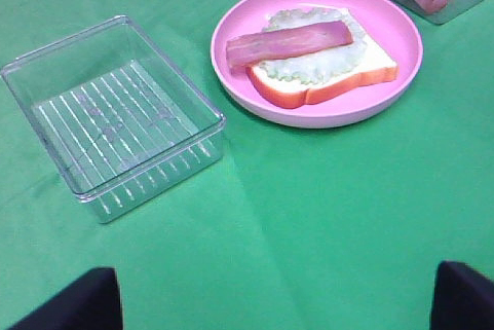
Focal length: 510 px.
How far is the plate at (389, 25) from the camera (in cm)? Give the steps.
Real size ≈ 20.8 cm
Opposite edges: (211, 54), (422, 54)
Size in pixels = 422 - 211 = 211 px
Depth = focal length × real size / size in pixels = 510 × 20.8 / 211 = 50.3 cm
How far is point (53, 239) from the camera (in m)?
0.414
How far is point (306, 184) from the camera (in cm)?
44.1
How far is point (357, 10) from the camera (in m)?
0.562
